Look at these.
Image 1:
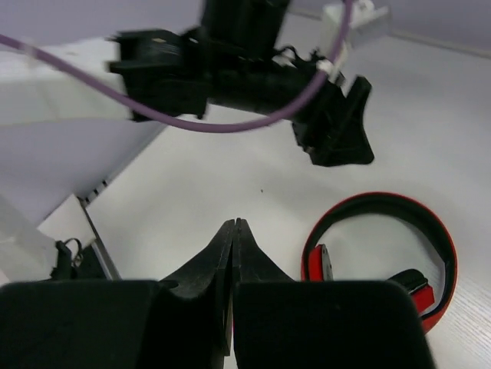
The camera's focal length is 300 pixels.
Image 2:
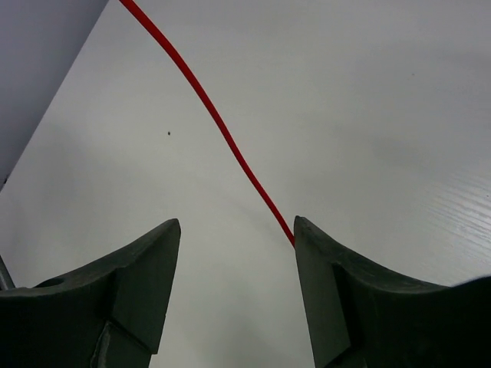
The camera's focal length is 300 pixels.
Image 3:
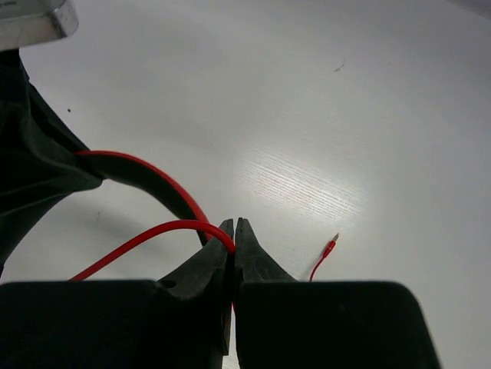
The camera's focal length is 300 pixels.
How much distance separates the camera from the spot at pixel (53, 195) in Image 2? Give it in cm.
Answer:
roughly 44.1 cm
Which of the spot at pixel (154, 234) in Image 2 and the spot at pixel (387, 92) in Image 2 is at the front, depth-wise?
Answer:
the spot at pixel (154, 234) in Image 2
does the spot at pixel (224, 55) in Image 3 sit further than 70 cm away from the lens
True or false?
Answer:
false
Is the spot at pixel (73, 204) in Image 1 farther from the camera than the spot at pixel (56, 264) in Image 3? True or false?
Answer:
true
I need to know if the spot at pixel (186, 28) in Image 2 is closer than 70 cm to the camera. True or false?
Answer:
true
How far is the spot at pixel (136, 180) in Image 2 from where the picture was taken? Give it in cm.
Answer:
roughly 35.4 cm
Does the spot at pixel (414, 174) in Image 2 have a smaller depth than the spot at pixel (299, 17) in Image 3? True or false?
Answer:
true
